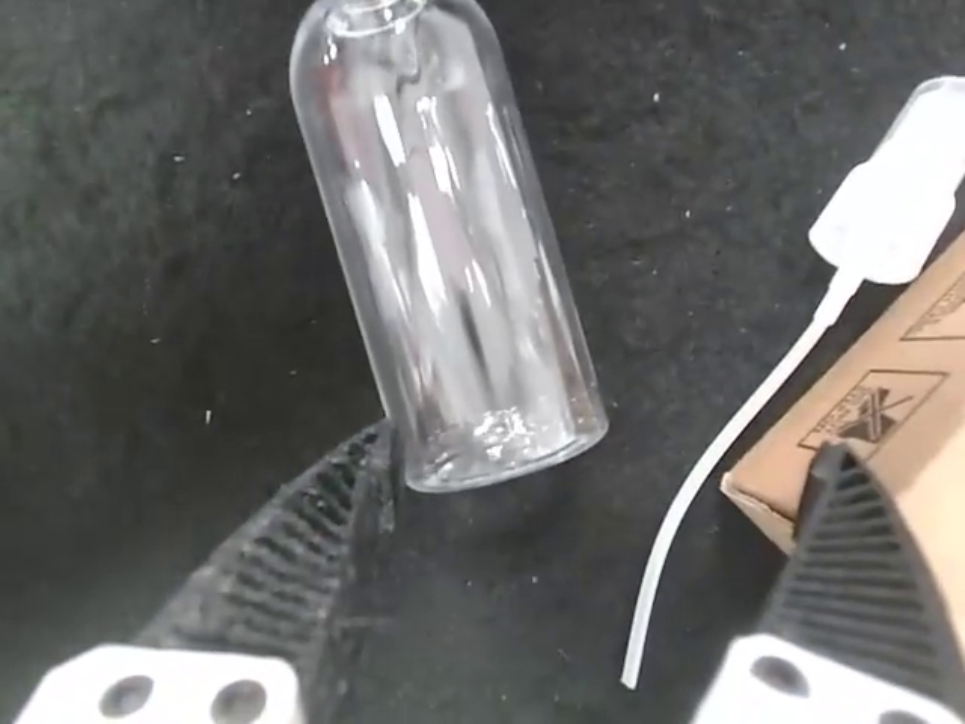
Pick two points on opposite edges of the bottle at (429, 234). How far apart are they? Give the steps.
Actual size ~ 4.7 cm
Edges: (342, 260), (543, 201)
Size in the image = sqrt((543 - 342)**2 + (260 - 201)**2) = 209 px
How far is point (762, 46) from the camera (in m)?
0.157
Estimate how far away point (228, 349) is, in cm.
15.3
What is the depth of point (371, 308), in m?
0.144
